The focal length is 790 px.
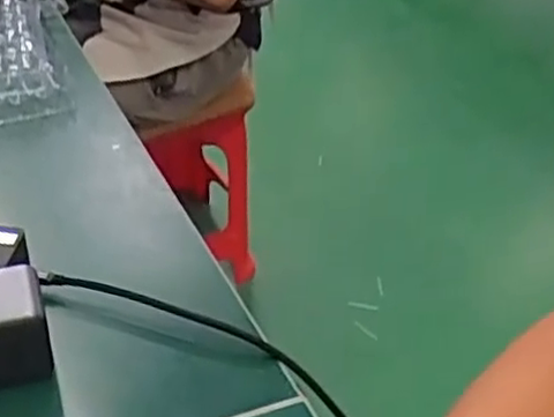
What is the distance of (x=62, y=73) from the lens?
74.4 cm

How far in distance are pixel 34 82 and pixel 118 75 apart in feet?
1.854

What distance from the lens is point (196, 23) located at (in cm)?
128.3

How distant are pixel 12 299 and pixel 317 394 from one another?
0.638 feet

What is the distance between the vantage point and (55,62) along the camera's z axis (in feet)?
2.475

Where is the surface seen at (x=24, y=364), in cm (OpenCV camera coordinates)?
(-14.9, 9.2, 45.0)

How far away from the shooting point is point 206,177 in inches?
71.82

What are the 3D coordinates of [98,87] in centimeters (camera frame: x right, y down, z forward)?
(-17.1, -11.6, 76.0)

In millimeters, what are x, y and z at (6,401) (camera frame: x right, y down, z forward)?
(-162, 115, 453)

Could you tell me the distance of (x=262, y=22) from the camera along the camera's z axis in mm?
1433

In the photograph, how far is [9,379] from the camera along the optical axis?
452 millimetres

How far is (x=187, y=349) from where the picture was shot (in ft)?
1.626

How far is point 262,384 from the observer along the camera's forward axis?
1.593ft

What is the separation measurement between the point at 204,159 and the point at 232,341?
4.177 feet

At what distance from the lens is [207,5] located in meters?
1.238
